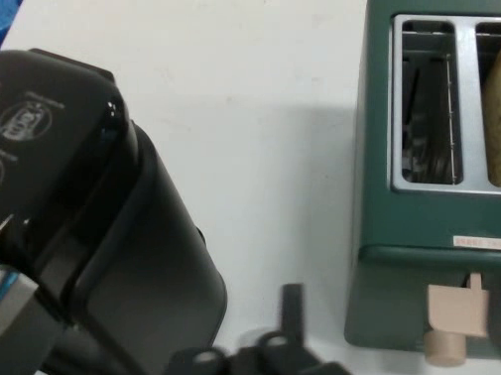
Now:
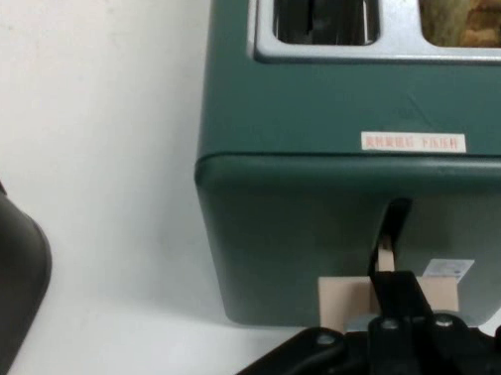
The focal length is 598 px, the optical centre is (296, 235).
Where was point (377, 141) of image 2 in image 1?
[462, 241]
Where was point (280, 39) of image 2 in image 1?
[404, 176]
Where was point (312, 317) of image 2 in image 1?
[404, 343]
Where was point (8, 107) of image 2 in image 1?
[191, 187]
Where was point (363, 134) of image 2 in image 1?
[454, 237]
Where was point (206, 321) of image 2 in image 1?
[330, 343]
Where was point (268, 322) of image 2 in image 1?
[373, 346]
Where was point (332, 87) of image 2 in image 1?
[436, 209]
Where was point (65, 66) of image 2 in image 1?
[229, 159]
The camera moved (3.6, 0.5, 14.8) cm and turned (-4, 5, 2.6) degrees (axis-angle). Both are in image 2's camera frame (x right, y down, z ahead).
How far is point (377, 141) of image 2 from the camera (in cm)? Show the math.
Match in image 1: (462, 241)
Lens distortion: small
Corrected for the turn = (462, 241) rotated by (4, -5, -2.6) degrees = (406, 193)
Parallax in y = 193 - 141 = 52 px
Pixels from centre = 193 - 235 = -42 px
Depth = (focal length · move down - pixels from centre · move ahead) / parallax = (598 · 0.5 - (-42) · 14.8) / 52 = (299 - (-621.6)) / 52 = 920.6 / 52 = 17.7 cm
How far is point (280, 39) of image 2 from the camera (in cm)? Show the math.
Match in image 1: (404, 176)
Lens distortion: small
Corrected for the turn = (404, 176) rotated by (4, -5, -2.6) degrees = (348, 131)
Parallax in y = 131 - 39 = 92 px
Pixels from centre = 131 - 235 = -104 px
Depth = (focal length · move down - pixels from centre · move ahead) / parallax = (598 · 0.5 - (-104) · 14.8) / 92 = (299 - (-1539.2)) / 92 = 1838.2 / 92 = 20.0 cm
